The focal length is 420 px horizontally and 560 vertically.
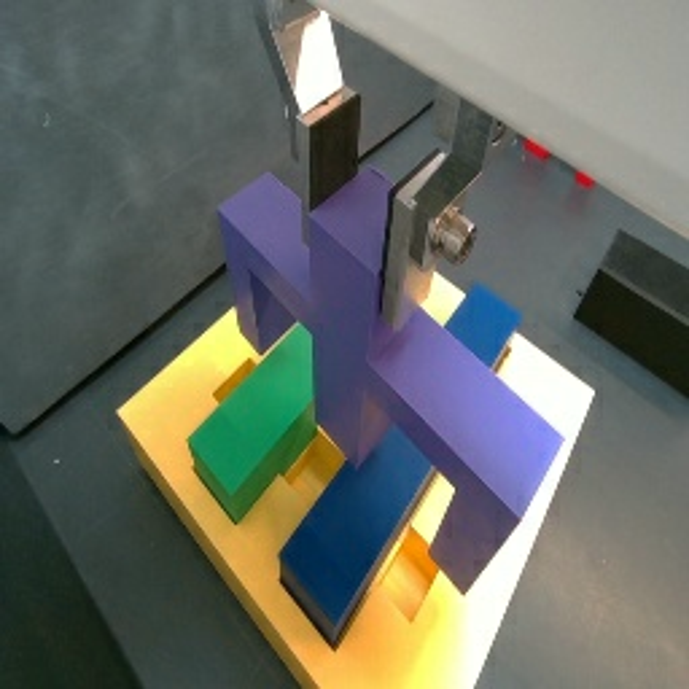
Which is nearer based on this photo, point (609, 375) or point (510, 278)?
point (609, 375)

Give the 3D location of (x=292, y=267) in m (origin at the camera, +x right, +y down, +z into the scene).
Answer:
(-0.019, -0.025, 0.177)

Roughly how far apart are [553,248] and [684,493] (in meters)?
0.218

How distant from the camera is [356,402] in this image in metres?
0.176

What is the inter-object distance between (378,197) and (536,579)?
0.786ft

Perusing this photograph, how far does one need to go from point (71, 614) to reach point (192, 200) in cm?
26.1

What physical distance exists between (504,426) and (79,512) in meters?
0.279

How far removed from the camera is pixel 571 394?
29.2 cm

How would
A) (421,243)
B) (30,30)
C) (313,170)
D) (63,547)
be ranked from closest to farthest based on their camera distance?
(421,243) → (313,170) → (63,547) → (30,30)

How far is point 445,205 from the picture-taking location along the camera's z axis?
0.350 ft

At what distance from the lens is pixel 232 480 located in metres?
0.216

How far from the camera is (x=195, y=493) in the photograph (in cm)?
24.1

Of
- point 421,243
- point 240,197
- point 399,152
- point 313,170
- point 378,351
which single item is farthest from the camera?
point 399,152

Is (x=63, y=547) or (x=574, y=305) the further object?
(x=574, y=305)

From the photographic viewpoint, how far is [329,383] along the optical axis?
0.612 feet

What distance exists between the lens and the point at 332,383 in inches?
7.27

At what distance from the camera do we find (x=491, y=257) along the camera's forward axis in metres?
0.445

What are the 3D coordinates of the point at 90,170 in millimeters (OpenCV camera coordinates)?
(-196, -106, 332)

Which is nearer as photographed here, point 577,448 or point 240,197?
point 240,197

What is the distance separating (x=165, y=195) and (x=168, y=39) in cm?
10.6

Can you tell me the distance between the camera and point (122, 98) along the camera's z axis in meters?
0.348

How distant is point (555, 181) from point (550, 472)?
0.372 m

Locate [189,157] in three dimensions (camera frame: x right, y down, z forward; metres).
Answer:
(-0.133, -0.130, 0.381)
